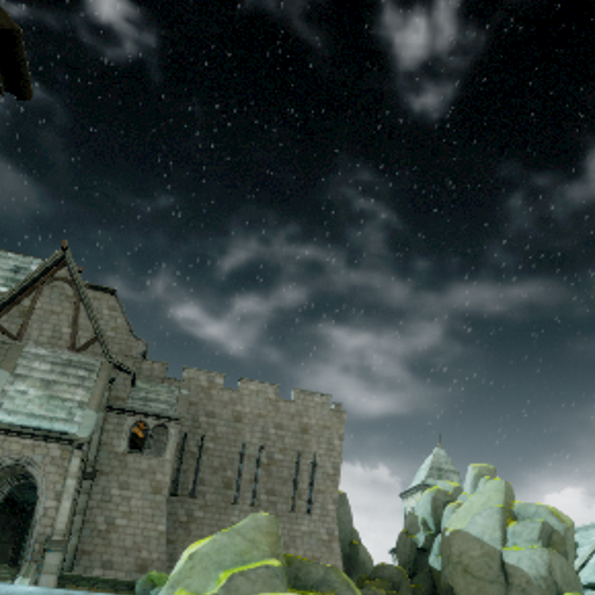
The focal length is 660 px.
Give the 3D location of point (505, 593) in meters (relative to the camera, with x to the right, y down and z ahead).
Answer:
(11.75, 16.73, 33.65)

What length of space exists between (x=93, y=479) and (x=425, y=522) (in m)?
26.4

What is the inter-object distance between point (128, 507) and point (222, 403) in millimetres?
8499

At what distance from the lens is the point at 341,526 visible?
45.0 m

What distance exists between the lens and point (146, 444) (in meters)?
32.9

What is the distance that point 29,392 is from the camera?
30.9 meters

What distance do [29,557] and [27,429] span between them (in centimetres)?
532

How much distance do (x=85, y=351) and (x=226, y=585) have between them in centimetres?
1666

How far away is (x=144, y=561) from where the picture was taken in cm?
2973

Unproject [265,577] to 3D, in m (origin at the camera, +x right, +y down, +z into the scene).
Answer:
(-1.17, 10.16, 22.36)

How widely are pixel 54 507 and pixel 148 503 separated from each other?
5280mm

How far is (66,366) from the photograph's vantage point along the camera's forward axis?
33.1 m

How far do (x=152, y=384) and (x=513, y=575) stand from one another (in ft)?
75.0

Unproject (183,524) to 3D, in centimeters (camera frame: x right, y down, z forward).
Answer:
(-598, 1207, 3350)

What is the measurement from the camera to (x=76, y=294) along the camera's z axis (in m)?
35.8

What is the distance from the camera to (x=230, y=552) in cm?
2353

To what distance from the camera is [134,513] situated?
31.0 m

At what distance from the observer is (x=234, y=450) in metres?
36.3
